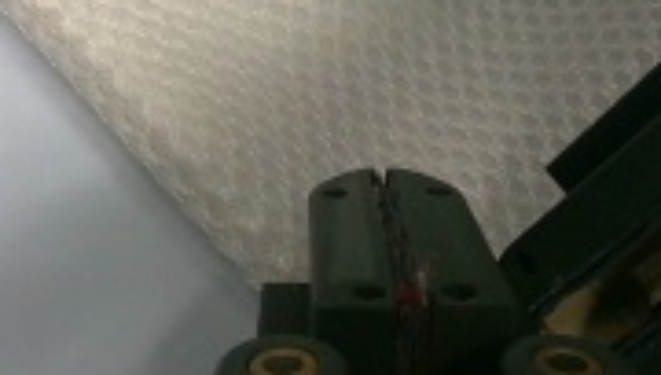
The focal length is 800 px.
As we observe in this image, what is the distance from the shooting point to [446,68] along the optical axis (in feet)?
0.458

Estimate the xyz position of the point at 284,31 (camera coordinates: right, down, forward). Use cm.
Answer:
(-0.8, -2.6, 13.6)

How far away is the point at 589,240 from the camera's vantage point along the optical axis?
100 millimetres

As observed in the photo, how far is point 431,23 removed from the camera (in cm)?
14.3

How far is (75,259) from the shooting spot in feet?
0.376

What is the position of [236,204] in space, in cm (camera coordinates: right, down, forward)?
(-1.4, 0.3, 11.9)

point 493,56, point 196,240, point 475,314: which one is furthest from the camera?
point 493,56

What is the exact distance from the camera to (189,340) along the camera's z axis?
11.2 cm

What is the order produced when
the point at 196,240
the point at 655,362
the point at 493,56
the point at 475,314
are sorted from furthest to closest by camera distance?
the point at 493,56 > the point at 196,240 > the point at 655,362 > the point at 475,314

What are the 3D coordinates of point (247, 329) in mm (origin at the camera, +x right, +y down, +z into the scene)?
(-12, 20, 114)

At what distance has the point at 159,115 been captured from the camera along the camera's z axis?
0.403ft

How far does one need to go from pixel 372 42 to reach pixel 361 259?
67 mm

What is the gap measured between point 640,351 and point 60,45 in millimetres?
95

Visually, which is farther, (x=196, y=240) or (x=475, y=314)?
(x=196, y=240)

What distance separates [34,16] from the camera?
0.415 feet

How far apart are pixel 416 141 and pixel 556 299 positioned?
0.131 feet

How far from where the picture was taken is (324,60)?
135 mm

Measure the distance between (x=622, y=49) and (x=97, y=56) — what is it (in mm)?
92

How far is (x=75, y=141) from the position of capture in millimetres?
123

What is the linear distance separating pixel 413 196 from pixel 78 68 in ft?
0.202

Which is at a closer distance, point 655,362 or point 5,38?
point 655,362

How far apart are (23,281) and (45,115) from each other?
0.090 feet
